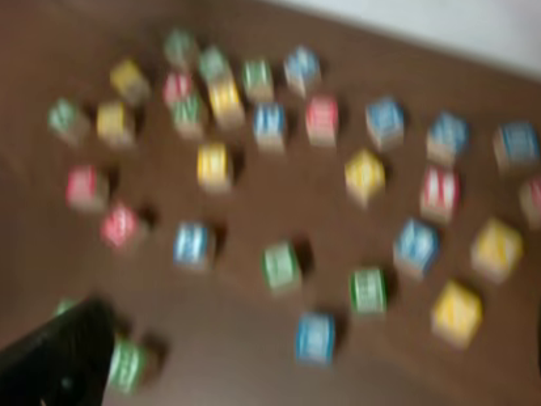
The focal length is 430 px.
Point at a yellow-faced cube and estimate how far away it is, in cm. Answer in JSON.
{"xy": [457, 309], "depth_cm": 36.0}
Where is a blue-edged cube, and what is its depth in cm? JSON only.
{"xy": [315, 332], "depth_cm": 36.6}
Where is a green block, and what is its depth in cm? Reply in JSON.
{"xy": [367, 287], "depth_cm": 37.8}
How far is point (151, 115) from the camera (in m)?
0.519
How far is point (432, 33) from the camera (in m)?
0.503
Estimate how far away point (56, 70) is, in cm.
57.0
